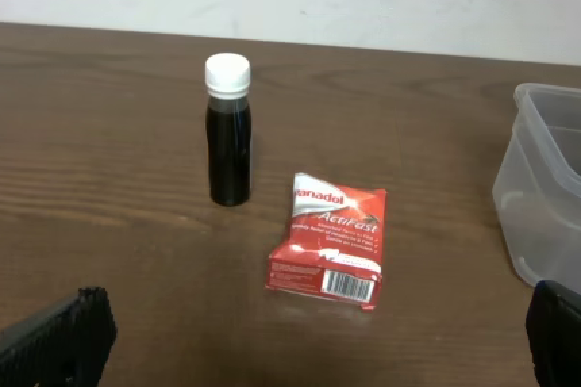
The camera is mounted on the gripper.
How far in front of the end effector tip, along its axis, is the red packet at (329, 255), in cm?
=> 14.1cm
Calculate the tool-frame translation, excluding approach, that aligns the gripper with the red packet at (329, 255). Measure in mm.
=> 13mm right and 102mm down
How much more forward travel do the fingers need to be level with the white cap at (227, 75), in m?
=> 0.208m
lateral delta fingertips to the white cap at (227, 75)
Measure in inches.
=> 2.1in left
